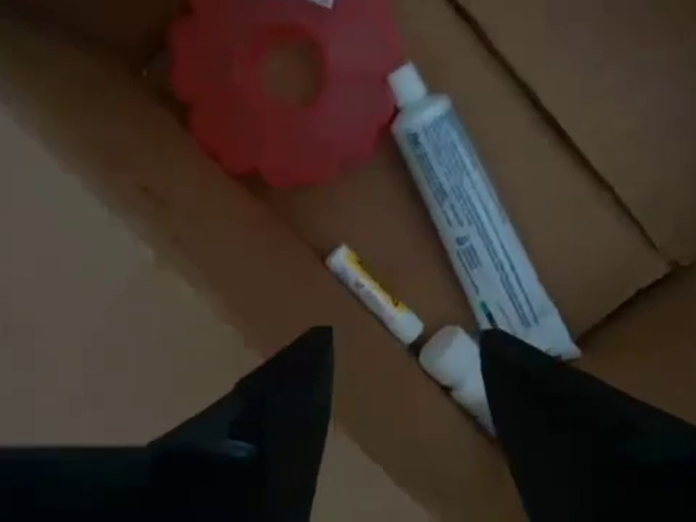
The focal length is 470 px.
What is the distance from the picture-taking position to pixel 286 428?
0.222 ft

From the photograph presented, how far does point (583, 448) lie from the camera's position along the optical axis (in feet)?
0.209

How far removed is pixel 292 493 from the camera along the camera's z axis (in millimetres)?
72

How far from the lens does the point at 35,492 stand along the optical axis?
0.120 feet

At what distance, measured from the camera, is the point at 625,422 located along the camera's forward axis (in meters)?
0.062

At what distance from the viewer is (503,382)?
8.9 cm

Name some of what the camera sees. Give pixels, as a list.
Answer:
- red gear-shaped disc (284, 79)
- small white capped tube (454, 364)
- bigger white tube (476, 218)

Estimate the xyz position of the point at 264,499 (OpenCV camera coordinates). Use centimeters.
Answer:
(-1.0, 3.0, 5.9)

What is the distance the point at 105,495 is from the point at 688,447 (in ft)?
0.206

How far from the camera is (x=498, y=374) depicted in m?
0.092

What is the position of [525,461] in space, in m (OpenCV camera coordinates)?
(0.032, 0.036, 0.082)

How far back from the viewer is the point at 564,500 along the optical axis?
6.9 centimetres

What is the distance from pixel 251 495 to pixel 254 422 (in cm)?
1.0
